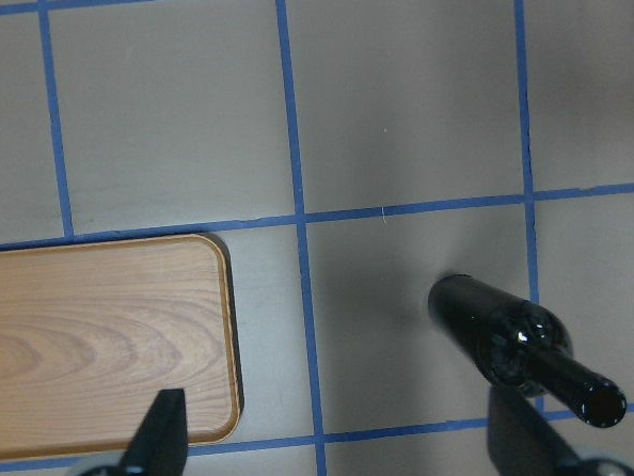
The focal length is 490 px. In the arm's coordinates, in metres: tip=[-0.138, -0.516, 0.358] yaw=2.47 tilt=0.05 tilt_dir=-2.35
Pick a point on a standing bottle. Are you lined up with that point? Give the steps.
Standing bottle: at (522, 342)
Spot straight below the gripper: (305, 257)
Error right in the image ≈ 0.151 m
Error up in the image ≈ -0.040 m
Image right, in the arm's axes = (cos(yaw), sin(yaw)) = (cos(2.47), sin(2.47)) = (-0.783, 0.622)
Image up, in the arm's axes = (-sin(yaw), cos(yaw)) = (-0.622, -0.783)
Move = error right × image right + error up × image up = 0.151 × (-0.783, 0.622) + (-0.040) × (-0.622, -0.783) = (-0.093, 0.125) m
Goal = tip + move = (-0.138, -0.516) + (-0.093, 0.125) = (-0.231, -0.391) m
Length of the move = √((-0.093)² + 0.125²) = 0.156 m
Lined up (within 0.02 m)? 0.156 ≥ 0.02, so no
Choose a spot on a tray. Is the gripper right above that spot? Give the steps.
Tray: at (91, 342)
Spot straight below the gripper: (305, 257)
Error right in the image ≈ -0.227 m
Error up in the image ≈ -0.087 m
Image right, in the arm's axes = (cos(yaw), sin(yaw)) = (cos(2.47), sin(2.47)) = (-0.783, 0.622)
Image up, in the arm's axes = (-sin(yaw), cos(yaw)) = (-0.622, -0.783)
Move = error right × image right + error up × image up = -0.227 × (-0.783, 0.622) + (-0.087) × (-0.622, -0.783) = (0.232, -0.073) m
Goal = tip + move = (-0.138, -0.516) + (0.232, -0.073) = (0.094, -0.589) m
Length of the move = √(0.232² + (-0.073)²) = 0.243 m
Lined up (within 0.02 m)? 0.243 ≥ 0.02, so no
